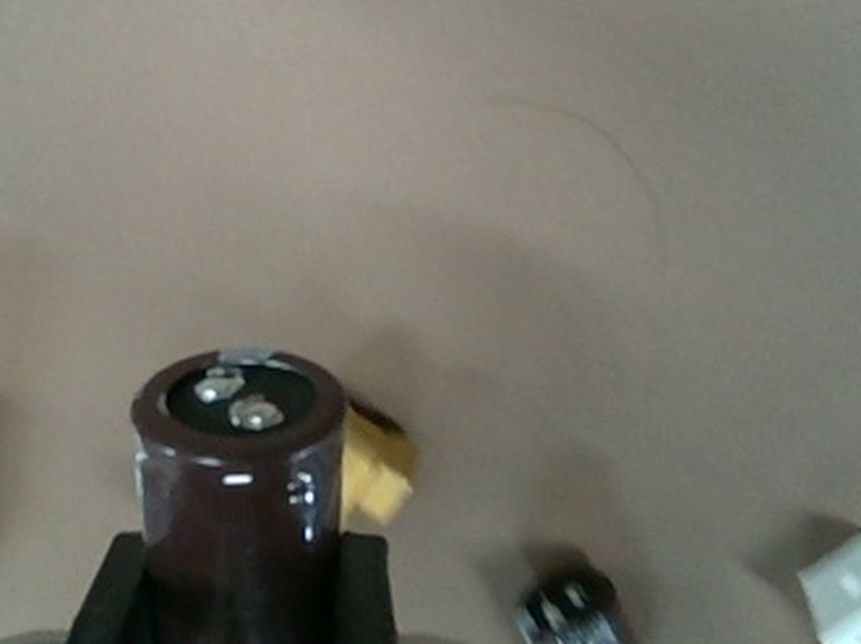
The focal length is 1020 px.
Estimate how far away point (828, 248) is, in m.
0.256
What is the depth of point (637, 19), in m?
0.241
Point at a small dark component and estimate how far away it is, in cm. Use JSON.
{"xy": [588, 629], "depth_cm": 28.8}
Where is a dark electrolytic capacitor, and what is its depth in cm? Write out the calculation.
Pixel: (238, 587)
Endpoints: (147, 572), (337, 572)
Span in the image = 337 - 147 = 190 px
True span: about 2.7 cm
Depth = focal length * true span / span in the image = 1020 * 2.7 / 190 = 14.5 cm
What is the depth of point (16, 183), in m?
0.283
